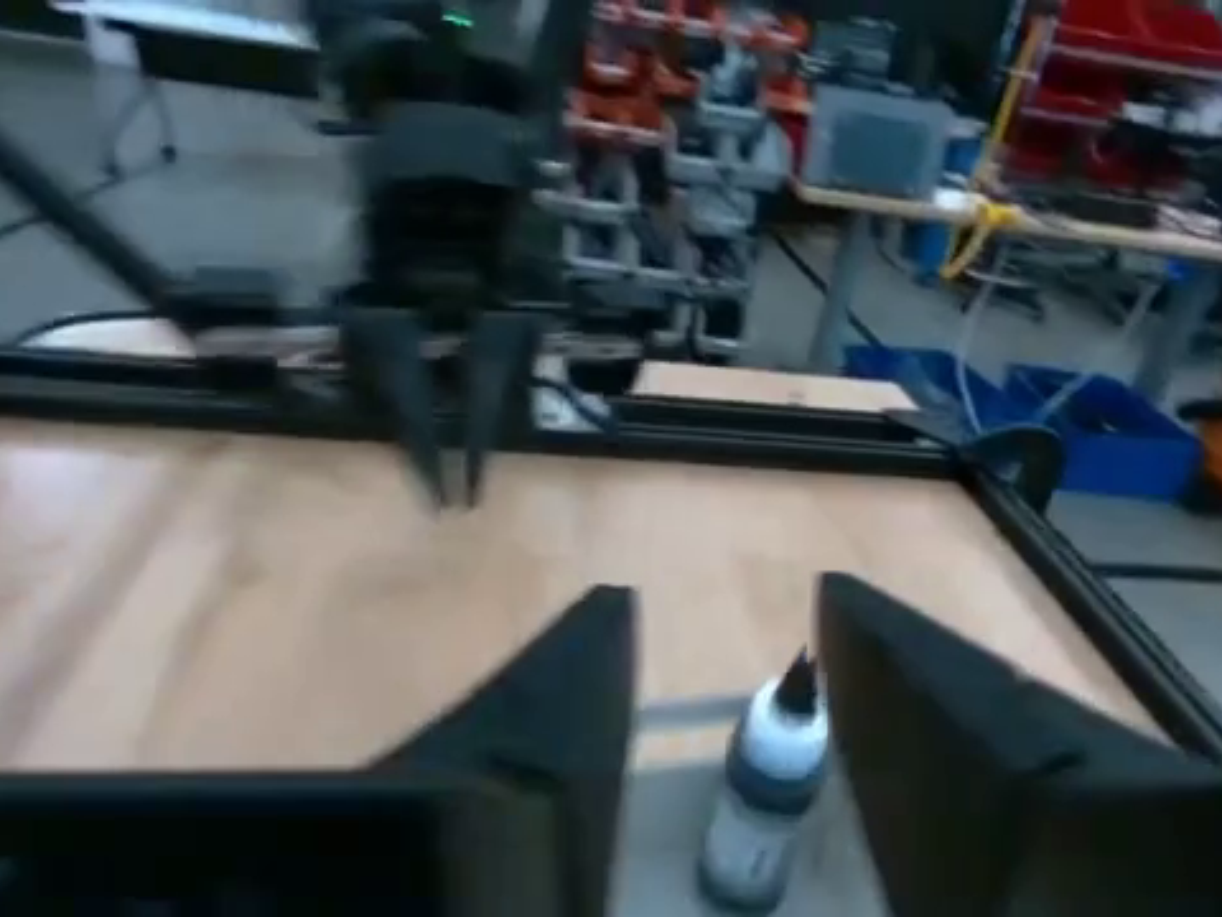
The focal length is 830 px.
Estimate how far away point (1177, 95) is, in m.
3.679
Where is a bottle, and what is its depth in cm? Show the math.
Location: (777, 747)
Endpoints: (727, 769), (816, 794)
Apparent size = √((816 - 727)² + (794 - 769)²) = 92 px
True size ≈ 3.0 cm
Depth = focal length × true size / apparent size = 830 × 3.0 / 92 = 27.1 cm
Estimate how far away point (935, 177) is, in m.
2.082
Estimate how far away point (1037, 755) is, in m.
0.061
